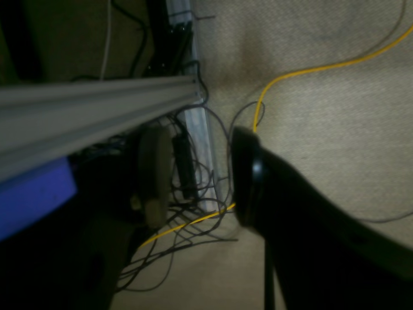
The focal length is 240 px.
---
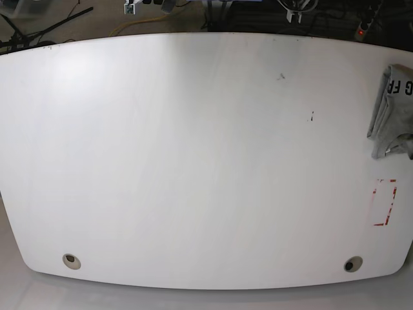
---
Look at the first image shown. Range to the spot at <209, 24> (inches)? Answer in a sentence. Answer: I'd estimate 25.4 inches.
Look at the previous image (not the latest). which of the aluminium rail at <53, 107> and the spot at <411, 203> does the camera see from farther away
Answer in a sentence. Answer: It's the spot at <411, 203>.
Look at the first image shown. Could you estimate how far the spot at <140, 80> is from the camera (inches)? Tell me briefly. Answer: Estimated at 13.7 inches.
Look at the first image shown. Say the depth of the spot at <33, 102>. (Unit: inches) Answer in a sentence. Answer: That's 7.3 inches.
